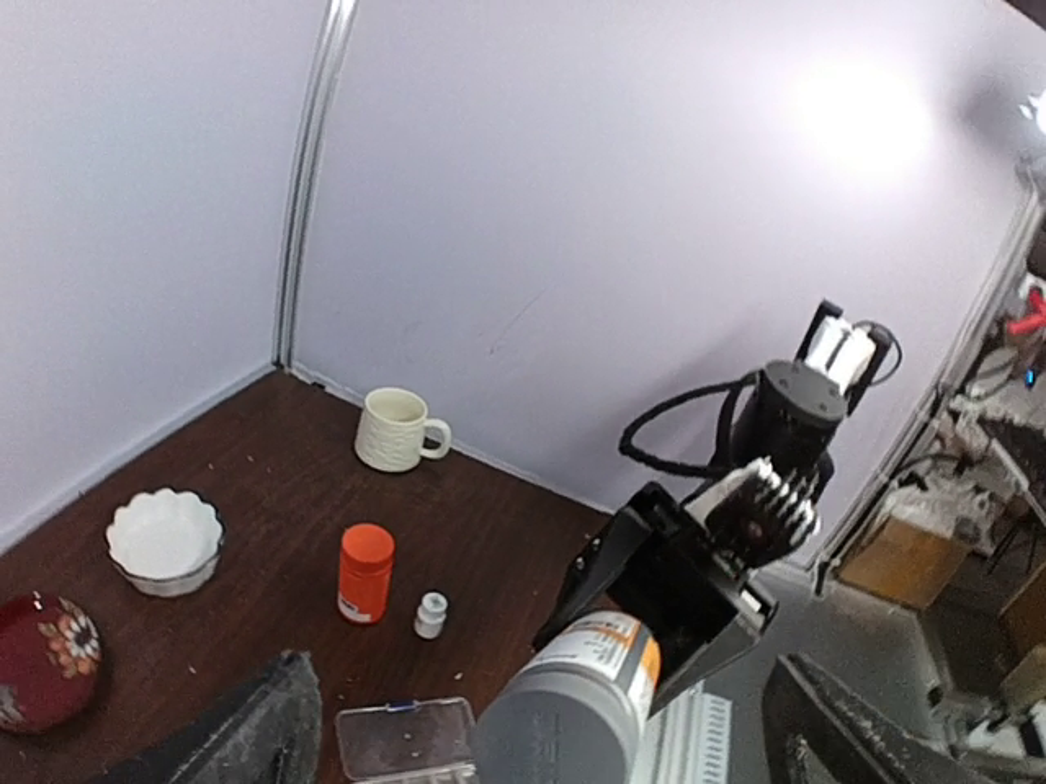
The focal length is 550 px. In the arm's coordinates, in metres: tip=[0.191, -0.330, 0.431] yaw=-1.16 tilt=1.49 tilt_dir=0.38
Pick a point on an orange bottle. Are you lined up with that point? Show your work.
Orange bottle: pixel (368, 546)
Spot straight below the gripper: below the picture
Offset right in the picture ≈ -0.075 m
Offset up in the picture ≈ 0.316 m
Picture right, in the arm's axes = (cos(yaw), sin(yaw)) = (cos(-1.16), sin(-1.16)) = (0.399, -0.917)
Picture up, in the arm's axes = (-sin(yaw), cos(yaw)) = (0.917, 0.399)
Move = offset right × picture right + offset up × picture up = -0.075 × (0.399, -0.917) + 0.316 × (0.917, 0.399) = (0.260, 0.195) m
Goal = tip + move = (0.191, -0.330) + (0.260, 0.195) = (0.451, -0.135) m
Length of the move = √(0.260² + 0.195²) = 0.325 m
Lined up (within 0.02 m)? 0.325 ≥ 0.02, so no
